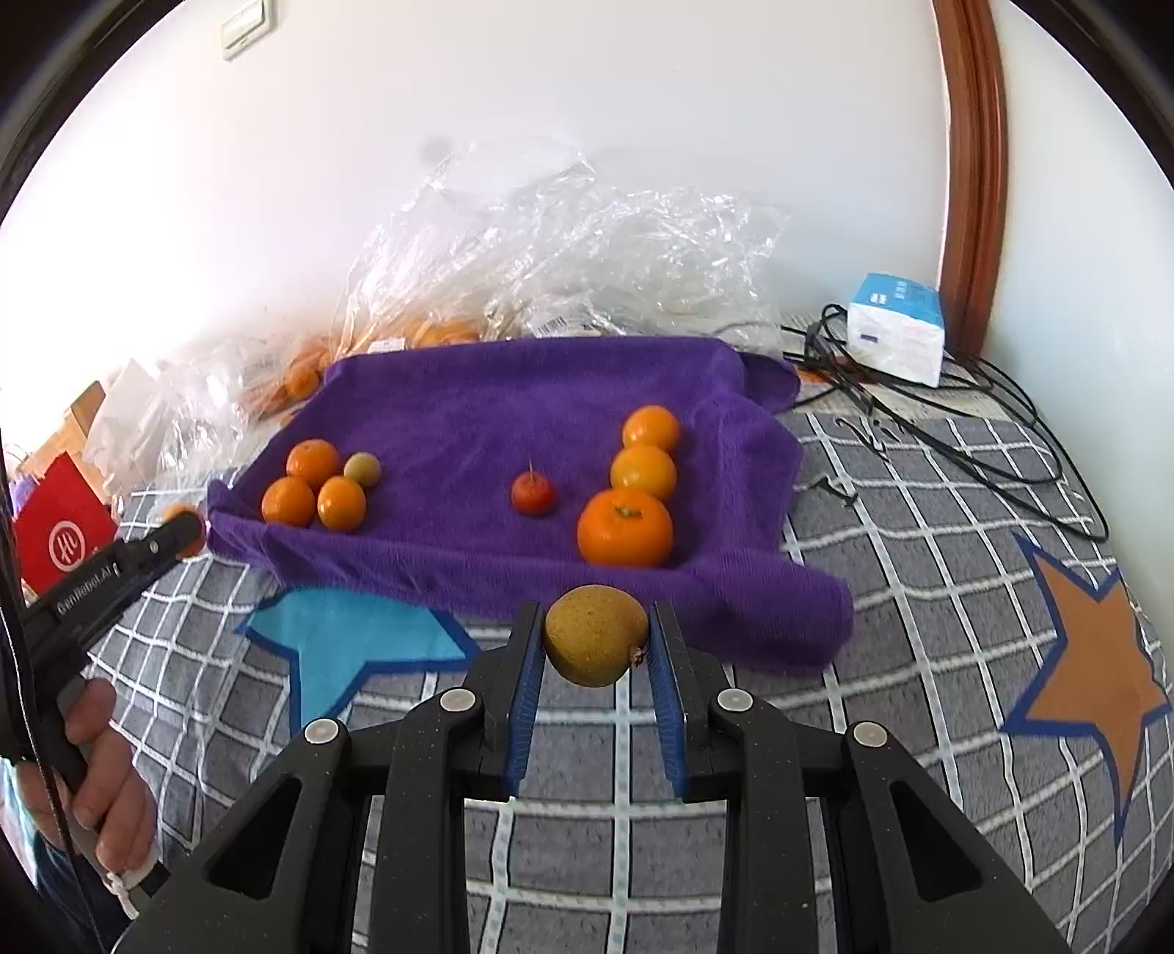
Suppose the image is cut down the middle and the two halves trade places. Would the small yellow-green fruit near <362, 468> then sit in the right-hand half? Yes.
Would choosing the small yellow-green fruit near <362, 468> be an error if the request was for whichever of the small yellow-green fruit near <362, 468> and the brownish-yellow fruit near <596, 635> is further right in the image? Yes.
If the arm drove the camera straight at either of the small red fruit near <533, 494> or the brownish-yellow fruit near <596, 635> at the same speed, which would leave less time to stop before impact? The brownish-yellow fruit.
